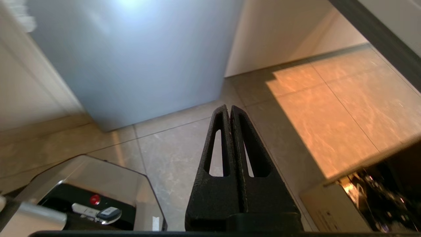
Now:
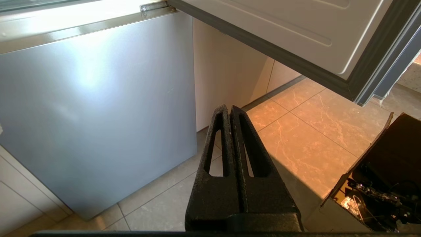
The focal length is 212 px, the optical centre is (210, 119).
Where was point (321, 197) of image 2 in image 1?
[325, 176]
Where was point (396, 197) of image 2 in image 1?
[401, 199]
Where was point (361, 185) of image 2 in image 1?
[370, 178]
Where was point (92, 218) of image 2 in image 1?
[109, 131]
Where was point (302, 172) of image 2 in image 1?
[315, 147]
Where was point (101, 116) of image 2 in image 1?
[133, 35]
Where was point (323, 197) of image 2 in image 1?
[327, 177]
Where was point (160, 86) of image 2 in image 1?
[201, 19]
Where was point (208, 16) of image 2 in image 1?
out of view
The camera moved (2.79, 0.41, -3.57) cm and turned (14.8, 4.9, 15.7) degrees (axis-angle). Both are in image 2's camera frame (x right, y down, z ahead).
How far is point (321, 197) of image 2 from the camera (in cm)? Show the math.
In image 1: (325, 176)
Lens distortion: small
Without the rotation = (325, 176) rotated by (-14.8, -4.9, -15.7) degrees = (330, 201)
Disparity in x = 330 - 321 = 9 px, too small to triangulate
Estimated depth ~ 104.4 cm
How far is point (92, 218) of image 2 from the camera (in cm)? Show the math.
In image 1: (109, 131)
Lens distortion: small
Without the rotation = (109, 131) rotated by (-14.8, -4.9, -15.7) degrees = (94, 223)
Disparity in y = 223 - 218 = 5 px, too small to triangulate
Estimated depth ~ 96.7 cm
